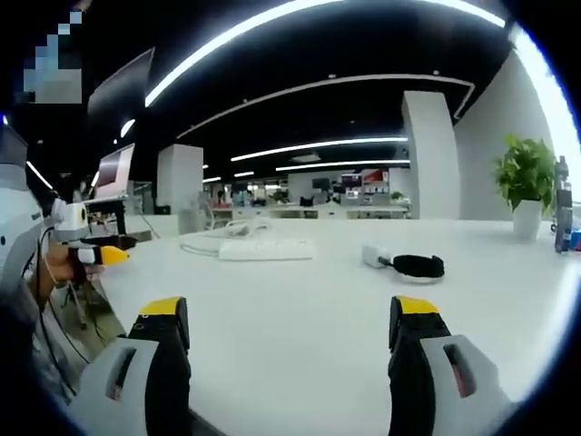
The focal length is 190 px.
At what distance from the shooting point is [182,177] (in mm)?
4193

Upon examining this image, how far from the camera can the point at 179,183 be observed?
414.2 centimetres

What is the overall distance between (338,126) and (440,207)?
2842mm

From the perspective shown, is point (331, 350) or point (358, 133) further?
point (358, 133)

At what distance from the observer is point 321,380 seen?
0.324 ft

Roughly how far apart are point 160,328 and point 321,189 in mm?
5213

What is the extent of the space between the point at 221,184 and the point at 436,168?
526.3 centimetres

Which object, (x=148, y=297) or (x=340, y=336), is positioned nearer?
(x=340, y=336)

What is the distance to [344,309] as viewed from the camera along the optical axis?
0.199 metres

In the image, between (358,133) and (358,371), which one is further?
(358,133)

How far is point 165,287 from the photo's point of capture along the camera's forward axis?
24.7 centimetres

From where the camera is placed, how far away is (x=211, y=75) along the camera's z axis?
2211 mm

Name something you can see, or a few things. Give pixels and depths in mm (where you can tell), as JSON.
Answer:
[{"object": "stand", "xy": [120, 213]}, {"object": "charger", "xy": [375, 257], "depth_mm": 302}]

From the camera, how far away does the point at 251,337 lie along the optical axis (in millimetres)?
154

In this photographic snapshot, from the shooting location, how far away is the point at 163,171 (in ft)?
13.543

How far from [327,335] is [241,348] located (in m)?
0.080

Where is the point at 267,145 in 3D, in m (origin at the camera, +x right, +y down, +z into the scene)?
(-0.587, -1.925, 4.912)

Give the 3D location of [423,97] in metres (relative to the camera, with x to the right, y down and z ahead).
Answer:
(2.206, -1.963, 2.105)
